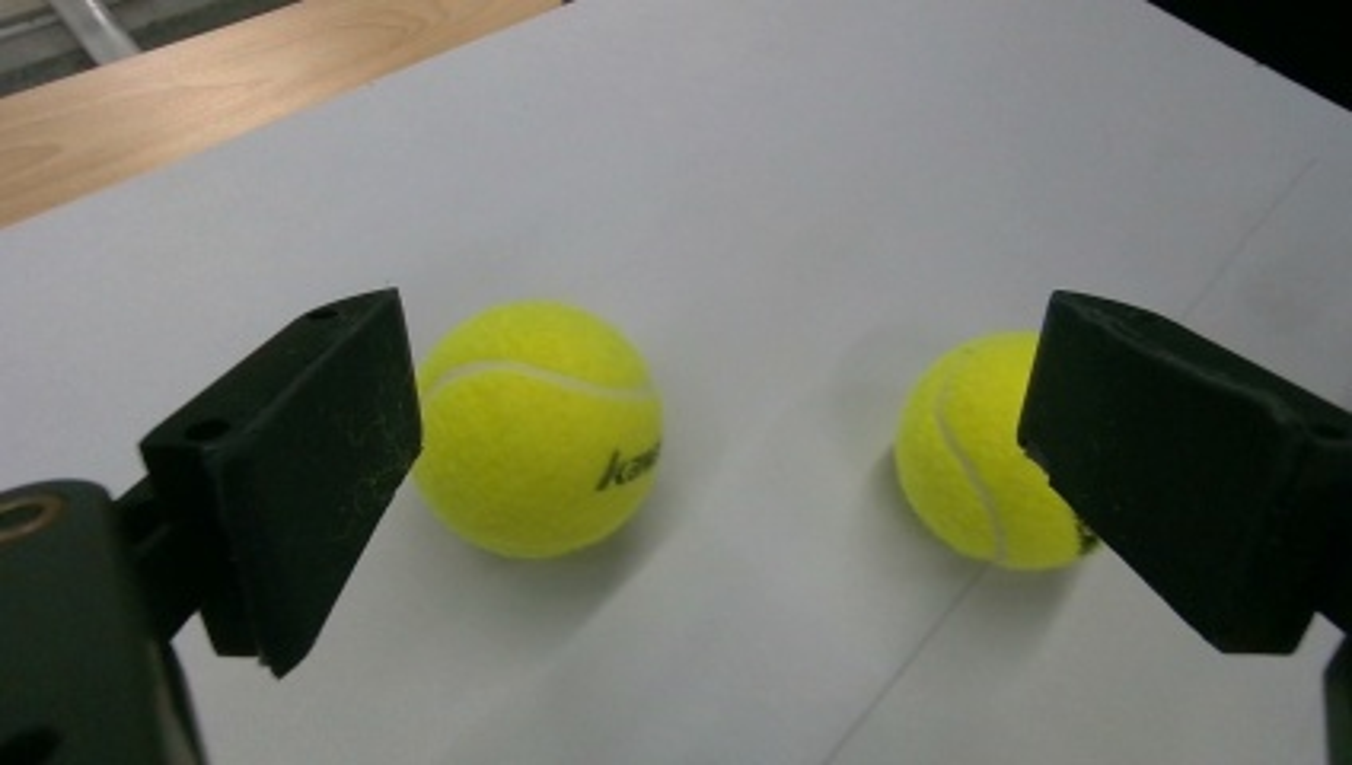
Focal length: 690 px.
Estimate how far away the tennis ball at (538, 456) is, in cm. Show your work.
Real size ≈ 6.0 cm
Opposite edges: (538, 304), (538, 556)
Size in the image = 556 − 304 = 252 px
Distance from the camera = focal length × real size / size in the image = 690 × 6.0 / 252 = 16.4 cm
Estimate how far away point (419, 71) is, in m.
0.30
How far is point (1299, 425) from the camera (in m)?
0.06
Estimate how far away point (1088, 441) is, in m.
0.09
